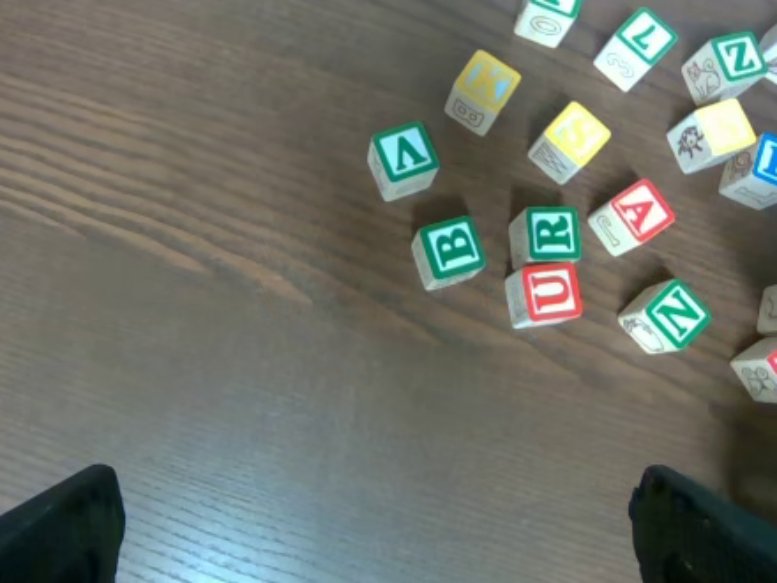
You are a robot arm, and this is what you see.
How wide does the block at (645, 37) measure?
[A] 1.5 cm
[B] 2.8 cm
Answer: B
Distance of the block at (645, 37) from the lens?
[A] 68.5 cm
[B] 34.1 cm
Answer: B
